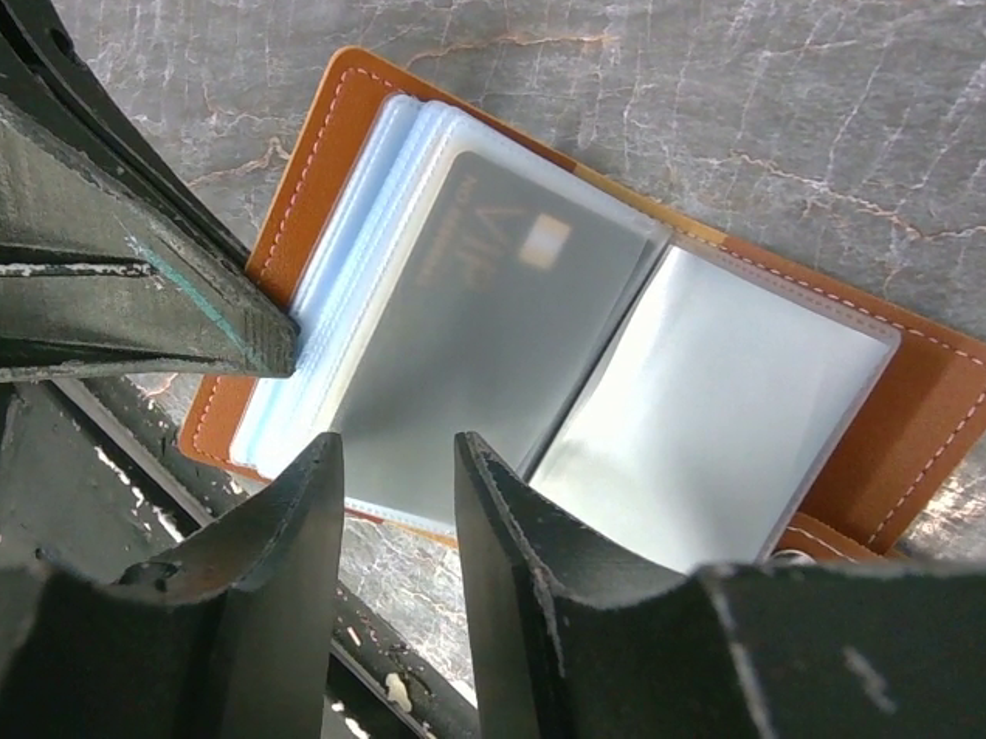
[INFO] the card holder at pixel column 948, row 383 lateral offset from jaws (cm; count right as positive): 10.5
